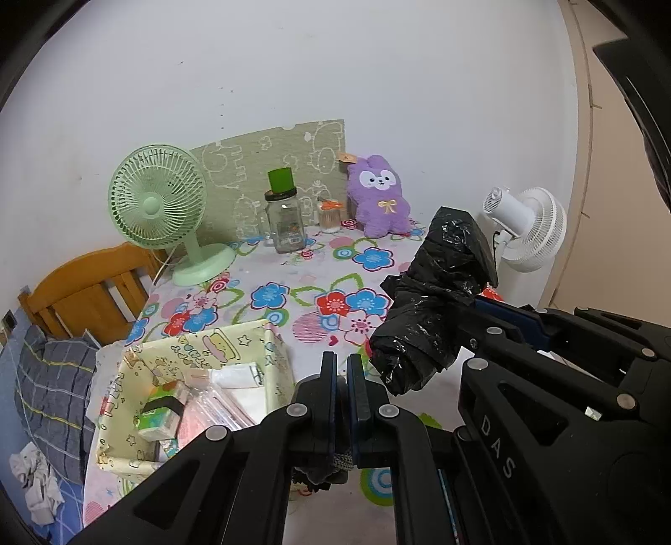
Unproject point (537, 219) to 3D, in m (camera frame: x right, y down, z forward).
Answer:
(0.582, -0.213, 0.562)

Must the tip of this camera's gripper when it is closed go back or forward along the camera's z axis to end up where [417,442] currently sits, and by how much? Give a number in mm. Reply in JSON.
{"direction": "back", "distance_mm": 73}

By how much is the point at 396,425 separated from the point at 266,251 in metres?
0.567

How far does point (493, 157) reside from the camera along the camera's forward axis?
649 mm

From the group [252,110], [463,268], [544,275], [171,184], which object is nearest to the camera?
[463,268]

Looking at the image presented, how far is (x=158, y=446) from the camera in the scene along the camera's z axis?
0.201 metres

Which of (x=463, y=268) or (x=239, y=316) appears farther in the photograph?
(x=239, y=316)

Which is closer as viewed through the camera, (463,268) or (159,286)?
(463,268)

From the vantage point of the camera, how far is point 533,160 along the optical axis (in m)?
0.665

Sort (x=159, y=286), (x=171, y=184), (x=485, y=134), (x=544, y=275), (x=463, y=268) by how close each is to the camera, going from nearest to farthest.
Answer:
(x=463, y=268), (x=171, y=184), (x=159, y=286), (x=485, y=134), (x=544, y=275)

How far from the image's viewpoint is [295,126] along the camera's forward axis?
0.525m

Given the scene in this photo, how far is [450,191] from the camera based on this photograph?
2.304 ft

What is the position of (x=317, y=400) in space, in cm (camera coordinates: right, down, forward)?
(-0.7, 3.6, 8.0)

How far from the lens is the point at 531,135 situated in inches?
23.72

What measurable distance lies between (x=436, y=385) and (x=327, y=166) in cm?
56.1

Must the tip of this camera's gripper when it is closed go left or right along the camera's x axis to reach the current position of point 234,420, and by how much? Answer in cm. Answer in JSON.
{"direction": "left", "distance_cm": 10.4}

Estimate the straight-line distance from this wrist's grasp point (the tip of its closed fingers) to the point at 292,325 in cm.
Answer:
26.0

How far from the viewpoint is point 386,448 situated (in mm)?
61

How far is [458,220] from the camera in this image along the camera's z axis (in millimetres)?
123

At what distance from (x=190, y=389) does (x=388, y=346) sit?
0.251m

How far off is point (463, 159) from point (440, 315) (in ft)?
2.446

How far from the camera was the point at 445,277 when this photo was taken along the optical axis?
0.126m

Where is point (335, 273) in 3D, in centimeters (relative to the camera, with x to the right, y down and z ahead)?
(-0.4, -3.7, 48.3)

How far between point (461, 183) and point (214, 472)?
0.862 meters

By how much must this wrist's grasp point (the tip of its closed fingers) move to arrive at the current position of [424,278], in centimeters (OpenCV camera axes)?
(4.6, -4.2, 0.3)

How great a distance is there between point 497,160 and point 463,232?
82.1cm

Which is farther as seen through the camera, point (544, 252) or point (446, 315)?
point (544, 252)
